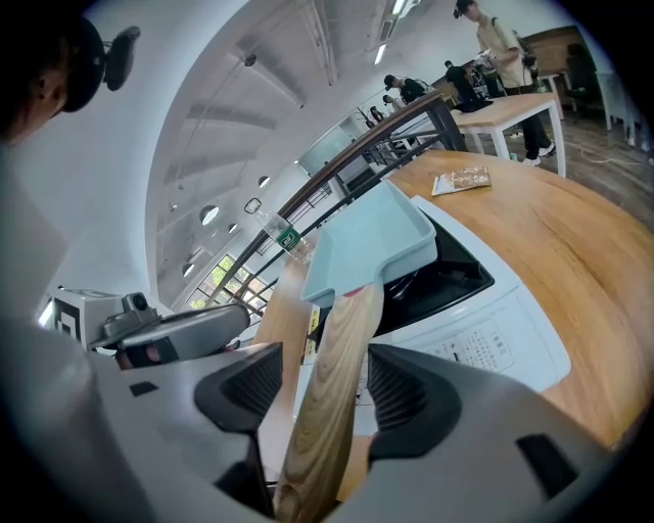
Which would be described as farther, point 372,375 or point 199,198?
point 199,198

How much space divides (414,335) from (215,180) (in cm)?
561.9

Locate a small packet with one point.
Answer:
(460, 181)

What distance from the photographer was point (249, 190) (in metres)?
5.315

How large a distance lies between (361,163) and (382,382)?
22.822 ft

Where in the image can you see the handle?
(331, 378)

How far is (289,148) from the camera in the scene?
15.579ft

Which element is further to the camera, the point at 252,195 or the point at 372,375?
the point at 252,195

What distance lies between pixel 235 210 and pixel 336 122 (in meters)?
5.202

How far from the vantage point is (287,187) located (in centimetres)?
569.1

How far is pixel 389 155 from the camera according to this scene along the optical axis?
268.1cm

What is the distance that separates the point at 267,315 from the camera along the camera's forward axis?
596 millimetres

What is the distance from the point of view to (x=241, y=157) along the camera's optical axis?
398.7 cm

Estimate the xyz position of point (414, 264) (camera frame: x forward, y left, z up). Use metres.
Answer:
(0.128, -0.079, 0.001)

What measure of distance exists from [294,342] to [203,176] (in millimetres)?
5028

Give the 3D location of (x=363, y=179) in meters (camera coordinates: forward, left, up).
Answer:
(5.299, -1.390, 3.270)

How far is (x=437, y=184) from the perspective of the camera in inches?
13.44

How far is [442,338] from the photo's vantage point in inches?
4.00

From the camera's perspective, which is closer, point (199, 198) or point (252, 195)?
point (199, 198)
